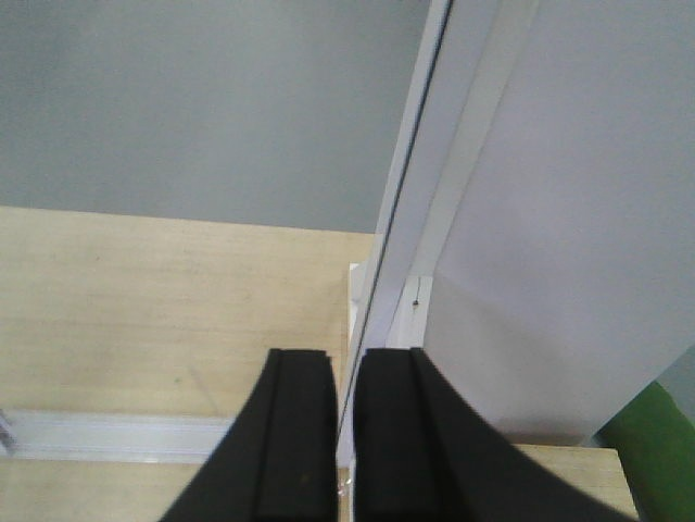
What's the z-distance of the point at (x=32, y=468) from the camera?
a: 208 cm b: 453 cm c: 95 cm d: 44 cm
c: 95 cm

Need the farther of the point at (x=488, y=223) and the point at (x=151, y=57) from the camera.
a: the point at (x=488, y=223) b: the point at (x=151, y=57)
b: the point at (x=151, y=57)

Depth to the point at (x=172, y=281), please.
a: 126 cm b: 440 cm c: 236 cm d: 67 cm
a: 126 cm

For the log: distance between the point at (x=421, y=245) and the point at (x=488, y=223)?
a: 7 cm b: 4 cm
a: 7 cm

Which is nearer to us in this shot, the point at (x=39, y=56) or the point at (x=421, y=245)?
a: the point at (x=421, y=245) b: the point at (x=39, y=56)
a: the point at (x=421, y=245)

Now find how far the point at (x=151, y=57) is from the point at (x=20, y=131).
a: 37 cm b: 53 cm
b: 53 cm

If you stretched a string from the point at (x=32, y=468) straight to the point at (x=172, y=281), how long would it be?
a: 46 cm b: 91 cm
a: 46 cm

